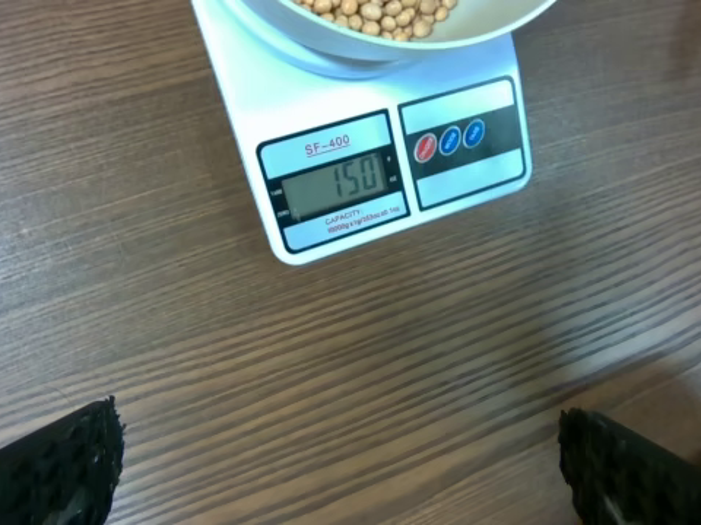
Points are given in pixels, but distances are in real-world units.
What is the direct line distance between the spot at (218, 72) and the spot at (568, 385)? About 27.7 cm.
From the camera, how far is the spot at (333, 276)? About 25.7 cm.
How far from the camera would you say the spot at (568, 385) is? About 30.6 cm.
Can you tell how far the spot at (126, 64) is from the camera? About 22.0 cm.
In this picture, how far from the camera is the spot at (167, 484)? About 24.6 cm.
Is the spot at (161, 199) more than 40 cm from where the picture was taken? No.
